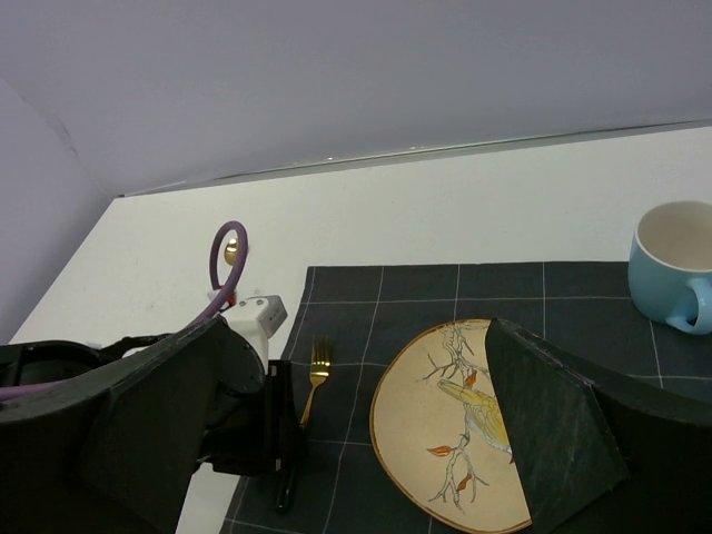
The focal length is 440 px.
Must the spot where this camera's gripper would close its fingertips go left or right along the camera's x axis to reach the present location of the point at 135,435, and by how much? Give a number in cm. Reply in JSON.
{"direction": "left", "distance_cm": 4.6}

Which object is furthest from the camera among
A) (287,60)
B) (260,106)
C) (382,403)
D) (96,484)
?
(260,106)

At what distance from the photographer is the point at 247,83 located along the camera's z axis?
2.322 feet

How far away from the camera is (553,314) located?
465 millimetres

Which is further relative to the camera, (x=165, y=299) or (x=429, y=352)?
(x=165, y=299)

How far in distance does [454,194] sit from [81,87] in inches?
27.07

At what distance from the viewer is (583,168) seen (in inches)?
23.07

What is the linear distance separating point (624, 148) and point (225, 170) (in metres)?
0.692

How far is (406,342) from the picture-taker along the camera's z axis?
50.1 cm

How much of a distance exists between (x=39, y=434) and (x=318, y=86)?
692 mm

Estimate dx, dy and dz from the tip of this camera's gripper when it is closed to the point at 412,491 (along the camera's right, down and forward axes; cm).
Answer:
(5.3, 17.8, 23.4)

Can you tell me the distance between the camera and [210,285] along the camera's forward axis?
673mm

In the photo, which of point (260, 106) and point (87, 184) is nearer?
point (260, 106)

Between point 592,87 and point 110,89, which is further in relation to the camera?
point 110,89

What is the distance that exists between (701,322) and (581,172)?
11.56 inches

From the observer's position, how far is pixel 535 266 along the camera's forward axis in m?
0.509

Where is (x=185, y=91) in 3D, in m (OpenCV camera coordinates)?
(-0.286, -0.297, 0.745)

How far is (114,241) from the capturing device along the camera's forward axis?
853 millimetres

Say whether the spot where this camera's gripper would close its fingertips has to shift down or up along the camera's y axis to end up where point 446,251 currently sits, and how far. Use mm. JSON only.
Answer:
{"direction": "up", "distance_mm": 38}

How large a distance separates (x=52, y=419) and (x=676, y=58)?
71.9 cm

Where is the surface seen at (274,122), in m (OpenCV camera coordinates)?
(-0.136, -0.248, 0.762)

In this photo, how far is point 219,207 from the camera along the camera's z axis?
2.646ft

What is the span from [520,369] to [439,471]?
0.323m

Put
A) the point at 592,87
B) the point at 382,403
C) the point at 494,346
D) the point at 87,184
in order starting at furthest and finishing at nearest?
the point at 87,184 → the point at 592,87 → the point at 382,403 → the point at 494,346

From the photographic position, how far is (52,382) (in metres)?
0.256

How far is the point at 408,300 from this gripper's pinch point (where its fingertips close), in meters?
0.394

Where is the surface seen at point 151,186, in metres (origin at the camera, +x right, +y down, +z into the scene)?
(-0.441, -0.174, 0.960)
